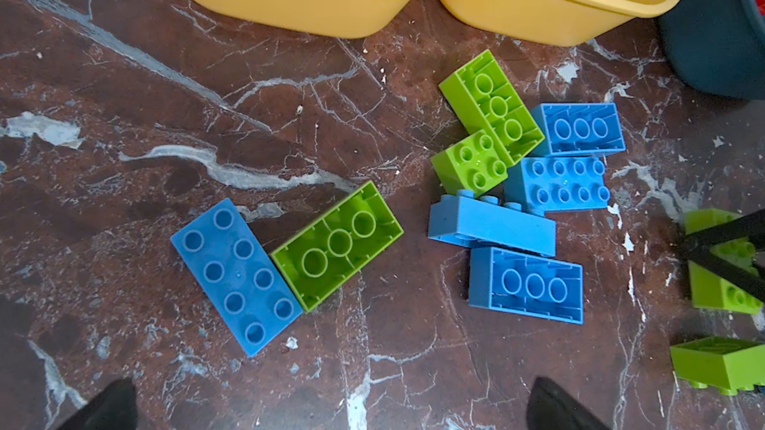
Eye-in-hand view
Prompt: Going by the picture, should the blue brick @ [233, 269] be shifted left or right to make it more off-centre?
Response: left

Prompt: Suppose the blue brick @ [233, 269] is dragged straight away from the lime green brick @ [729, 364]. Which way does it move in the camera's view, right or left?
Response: left

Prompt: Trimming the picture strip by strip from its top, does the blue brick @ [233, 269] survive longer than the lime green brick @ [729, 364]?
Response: no

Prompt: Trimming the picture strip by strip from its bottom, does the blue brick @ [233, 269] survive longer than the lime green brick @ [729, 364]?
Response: yes

